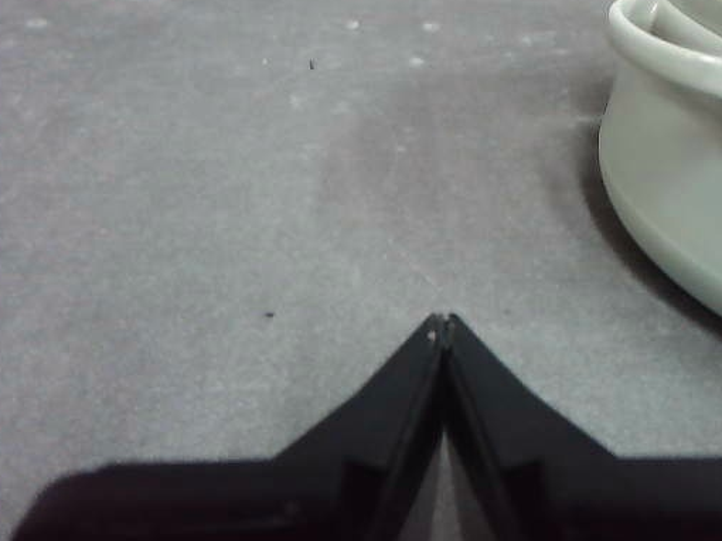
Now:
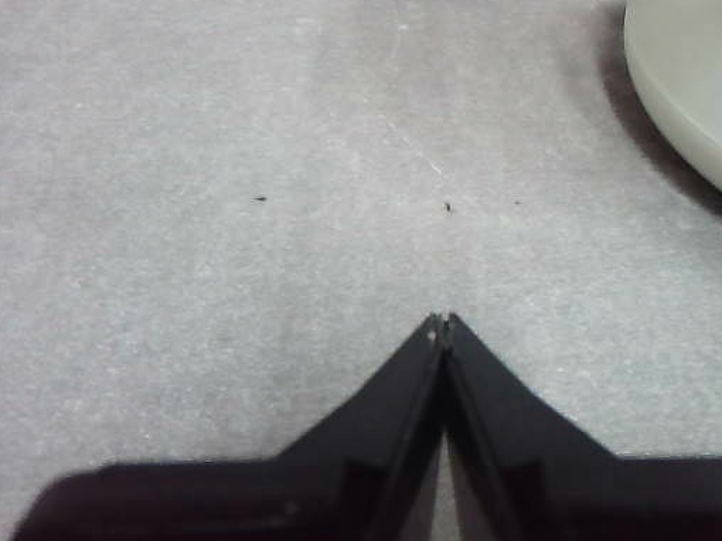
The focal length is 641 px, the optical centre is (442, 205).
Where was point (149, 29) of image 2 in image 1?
[170, 158]
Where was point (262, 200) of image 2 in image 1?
[271, 316]
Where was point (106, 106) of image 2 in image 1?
[130, 231]
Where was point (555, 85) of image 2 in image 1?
[540, 200]
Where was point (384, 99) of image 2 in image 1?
[383, 217]
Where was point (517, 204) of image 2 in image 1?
[507, 314]
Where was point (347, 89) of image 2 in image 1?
[349, 209]
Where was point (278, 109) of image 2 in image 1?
[286, 229]
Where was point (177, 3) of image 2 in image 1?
[196, 134]
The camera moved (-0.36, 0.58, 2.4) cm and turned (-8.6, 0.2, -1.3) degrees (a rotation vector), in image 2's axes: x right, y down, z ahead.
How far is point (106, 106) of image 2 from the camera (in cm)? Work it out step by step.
Same point in image 1: (130, 231)
Lens distortion: small
Without the rotation = (130, 231) rotated by (8.6, -0.2, 1.3) degrees = (126, 127)
Parallax in y = 127 − 106 = 21 px
Pixels from centre = 127 − 205 = -78 px
Depth = (focal length × move down − pixels from centre × move ahead) ÷ parallax = (641 × 0.58 − (-78) × 2.4) ÷ 21 = (371.78 − (-187.2)) ÷ 21 = 558.98 ÷ 21 = 26.6 cm
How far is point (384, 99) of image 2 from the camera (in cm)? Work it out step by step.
Same point in image 1: (383, 217)
Lens distortion: small
Without the rotation = (383, 217) rotated by (8.6, -0.2, 1.3) degrees = (381, 119)
Parallax in y = 119 − 99 = 20 px
Pixels from centre = 119 − 205 = -86 px
Depth = (focal length × move down − pixels from centre × move ahead) ÷ parallax = (641 × 0.58 − (-86) × 2.4) ÷ 20 = (371.78 − (-206.4)) ÷ 20 = 578.18 ÷ 20 = 28.9 cm
